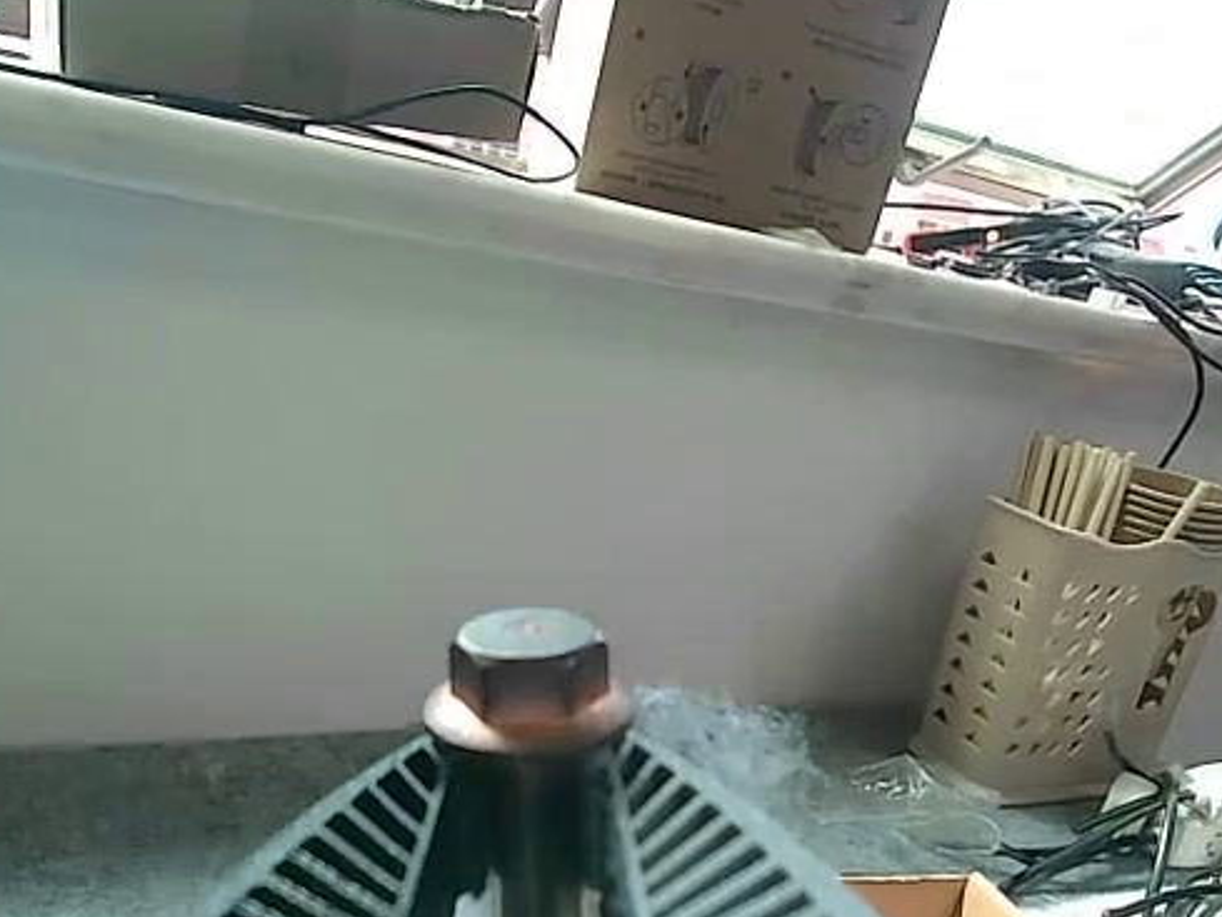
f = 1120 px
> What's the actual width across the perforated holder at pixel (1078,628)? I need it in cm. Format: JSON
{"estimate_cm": 14.0}
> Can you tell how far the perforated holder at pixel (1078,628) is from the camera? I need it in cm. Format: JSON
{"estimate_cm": 59.7}
